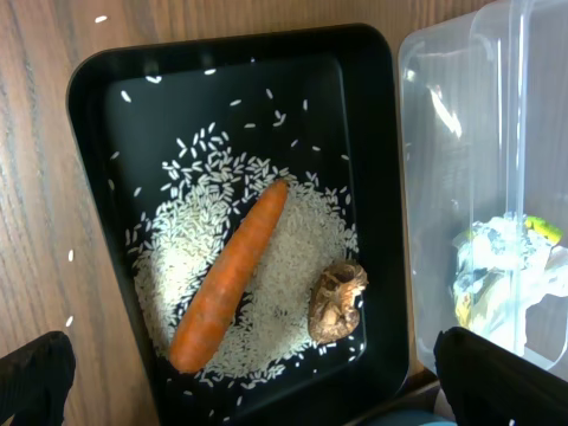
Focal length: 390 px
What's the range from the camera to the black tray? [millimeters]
258mm
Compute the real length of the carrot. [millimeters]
135mm
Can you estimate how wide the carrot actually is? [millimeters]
24mm
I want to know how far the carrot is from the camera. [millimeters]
234mm
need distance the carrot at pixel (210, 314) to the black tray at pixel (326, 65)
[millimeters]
179mm
